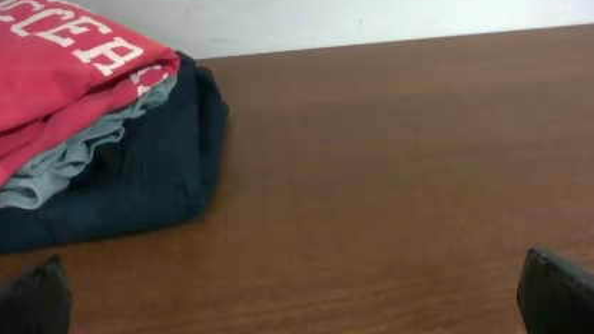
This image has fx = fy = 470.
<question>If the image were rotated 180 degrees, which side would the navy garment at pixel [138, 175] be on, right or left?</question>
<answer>Right.</answer>
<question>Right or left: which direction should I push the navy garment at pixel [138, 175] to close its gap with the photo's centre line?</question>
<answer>Right.</answer>
